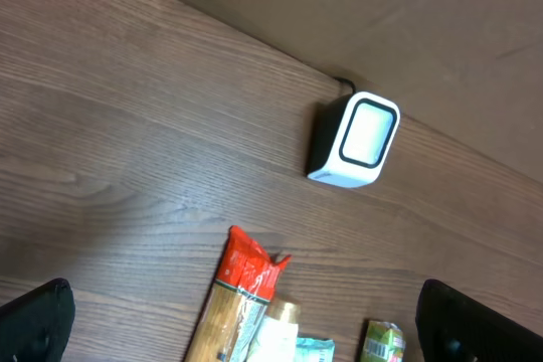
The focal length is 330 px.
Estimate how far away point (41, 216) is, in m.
0.36
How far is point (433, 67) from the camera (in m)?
0.43
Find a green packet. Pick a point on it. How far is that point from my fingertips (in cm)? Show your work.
Where the fingertips would meet: pixel (236, 297), depth ≈ 9.5 cm
Green packet: pixel (384, 345), depth ≈ 47.8 cm
Ahead = object depth − fingertip depth = 47.8 − 9.5 = 38.3 cm
Right of the fingertips ≈ 21.5 cm
Down from the fingertips ≈ 20.7 cm
Total distance = √(ahead² + right² + down²) = √(38.3² + 21.5² + 20.7²) = 48.6 cm
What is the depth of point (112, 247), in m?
0.38
